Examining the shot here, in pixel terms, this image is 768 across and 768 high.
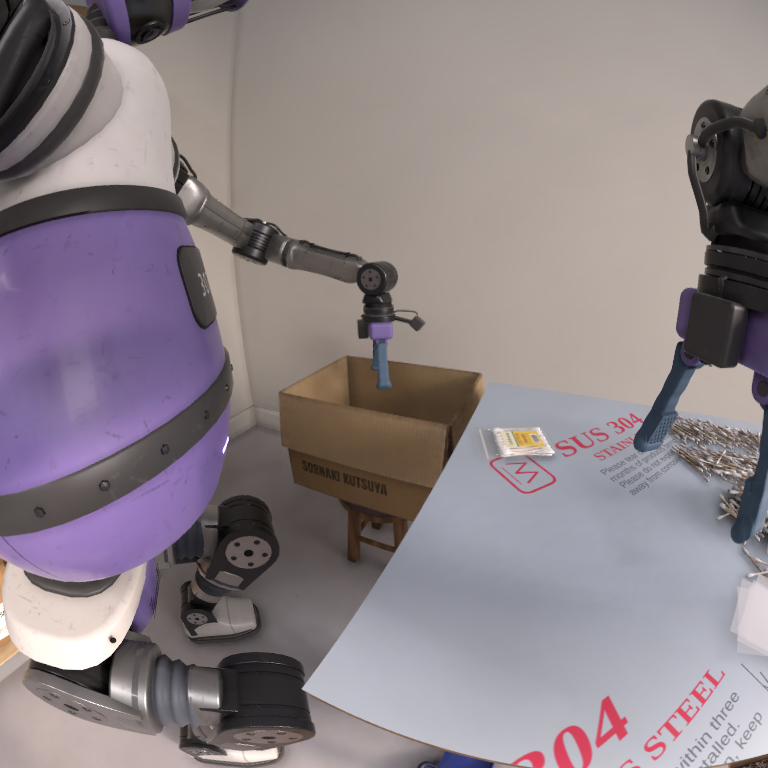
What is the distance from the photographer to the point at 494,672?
0.188 m

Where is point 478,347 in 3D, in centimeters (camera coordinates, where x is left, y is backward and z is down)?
(-30.3, -111.2, -11.7)

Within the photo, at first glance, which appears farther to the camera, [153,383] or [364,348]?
[364,348]

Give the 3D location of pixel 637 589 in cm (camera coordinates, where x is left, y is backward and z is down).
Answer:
(-23.1, -22.8, 18.8)

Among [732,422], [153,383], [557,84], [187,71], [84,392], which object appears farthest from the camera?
[187,71]

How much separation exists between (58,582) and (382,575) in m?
0.402

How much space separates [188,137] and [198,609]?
1597 mm

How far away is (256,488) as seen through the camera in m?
1.242

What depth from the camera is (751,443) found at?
15.34 inches

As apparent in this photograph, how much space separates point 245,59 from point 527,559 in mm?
1946

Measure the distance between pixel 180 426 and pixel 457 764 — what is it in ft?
2.491

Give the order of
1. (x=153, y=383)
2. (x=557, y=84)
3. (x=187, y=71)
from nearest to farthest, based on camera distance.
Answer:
(x=153, y=383)
(x=557, y=84)
(x=187, y=71)

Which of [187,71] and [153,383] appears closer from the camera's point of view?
[153,383]

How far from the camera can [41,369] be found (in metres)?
0.143

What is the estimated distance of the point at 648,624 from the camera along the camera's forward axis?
0.628 feet

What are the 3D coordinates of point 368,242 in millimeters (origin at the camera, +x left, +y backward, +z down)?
(53, -1147, -482)

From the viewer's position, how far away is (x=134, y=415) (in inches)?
7.79

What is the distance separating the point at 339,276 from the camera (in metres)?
0.709

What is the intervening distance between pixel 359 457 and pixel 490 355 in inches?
24.62

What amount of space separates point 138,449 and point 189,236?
218mm

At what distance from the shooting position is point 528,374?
42.02 inches

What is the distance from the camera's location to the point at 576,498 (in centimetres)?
36.2
